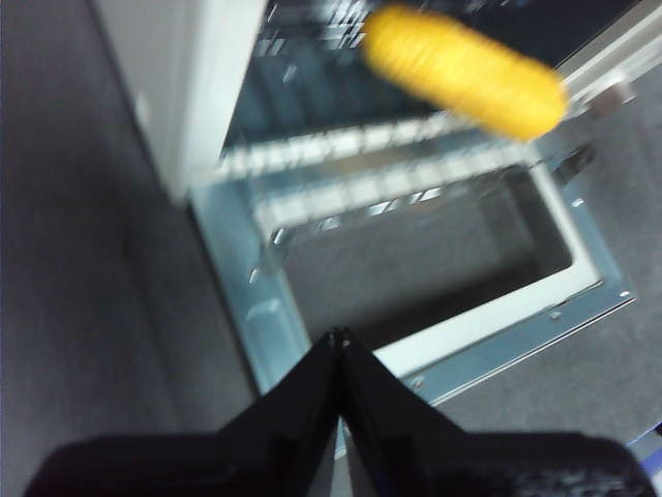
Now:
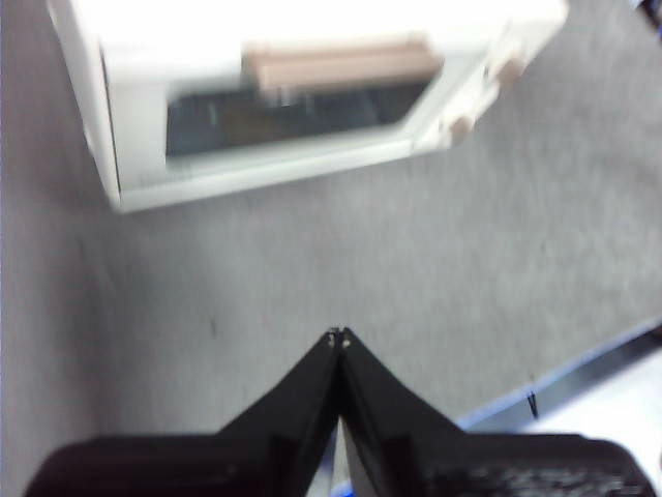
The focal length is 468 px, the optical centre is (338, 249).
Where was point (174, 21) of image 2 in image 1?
out of view
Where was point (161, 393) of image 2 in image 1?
hidden
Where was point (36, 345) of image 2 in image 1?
[67, 395]
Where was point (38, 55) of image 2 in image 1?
out of view
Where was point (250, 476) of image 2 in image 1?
on the gripper
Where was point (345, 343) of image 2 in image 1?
on the gripper
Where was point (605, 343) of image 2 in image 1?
out of view
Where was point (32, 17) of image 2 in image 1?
out of view
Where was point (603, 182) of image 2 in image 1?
out of view
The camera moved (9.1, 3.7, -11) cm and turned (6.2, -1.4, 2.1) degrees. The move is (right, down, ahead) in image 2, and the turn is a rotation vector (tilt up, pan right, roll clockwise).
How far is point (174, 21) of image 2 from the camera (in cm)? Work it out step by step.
Same point in image 1: out of view, so can't triangulate
Estimated depth ≈ 25.1 cm
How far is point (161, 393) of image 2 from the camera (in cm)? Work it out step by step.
Same point in image 1: hidden, so can't triangulate
Estimated depth ≈ 36.5 cm
